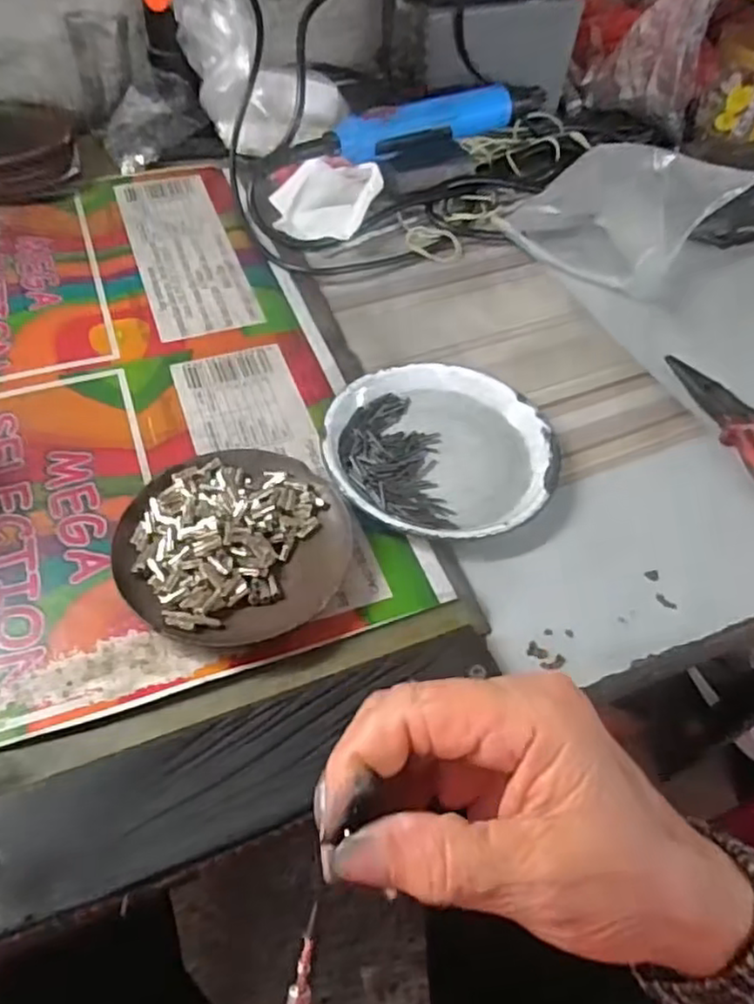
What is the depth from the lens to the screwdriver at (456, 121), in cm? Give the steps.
Edge pixels: (338, 144), (543, 97)
Physical size across the view ≈ 17.7 cm
Size in the image = √((543 - 338)² + (144 - 97)²) = 210 px
Focal length ≈ 690 px
Depth = focal length · physical size / size in the image = 690 · 17.7 / 210 = 58.2 cm
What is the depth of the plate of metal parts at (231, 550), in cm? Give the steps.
Edge pixels: (111, 548), (353, 548)
Physical size across the view ≈ 12.2 cm
Size in the image = 353 - 111 = 242 px
Depth = focal length · physical size / size in the image = 690 · 12.2 / 242 = 34.8 cm
